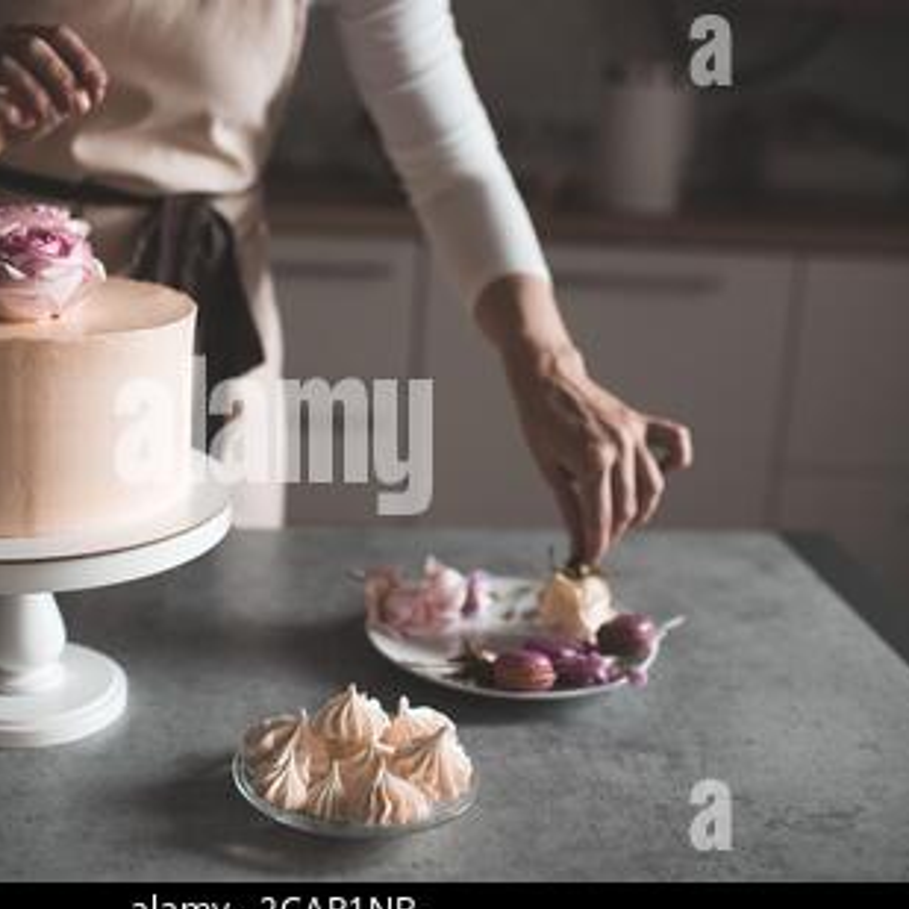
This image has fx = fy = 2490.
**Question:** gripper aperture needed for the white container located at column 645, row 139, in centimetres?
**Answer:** 11 cm

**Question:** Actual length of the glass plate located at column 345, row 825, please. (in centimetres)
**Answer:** 13 cm

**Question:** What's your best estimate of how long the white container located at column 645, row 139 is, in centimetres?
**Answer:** 18 cm

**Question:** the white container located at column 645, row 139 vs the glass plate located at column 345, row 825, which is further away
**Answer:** the white container

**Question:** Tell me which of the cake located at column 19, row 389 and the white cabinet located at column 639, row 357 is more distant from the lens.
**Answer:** the white cabinet

